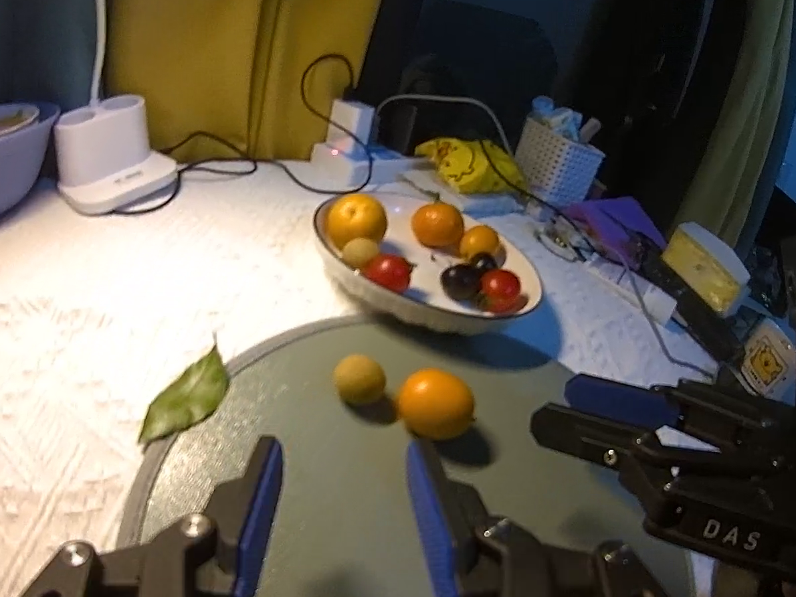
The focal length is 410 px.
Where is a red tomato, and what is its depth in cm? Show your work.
Location: (386, 270)
Opposite edges: (371, 261), (409, 280)
Size in the image = √((409 - 371)² + (280 - 261)²) = 42 px
Physical size ≈ 2.7 cm
Distance = focal length × physical size / size in the image = 410 × 2.7 / 42 = 26.4 cm
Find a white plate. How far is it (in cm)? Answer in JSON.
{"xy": [427, 306], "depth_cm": 22.3}
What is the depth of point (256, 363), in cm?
20.9
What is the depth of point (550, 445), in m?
0.148
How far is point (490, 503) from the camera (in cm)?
17.7
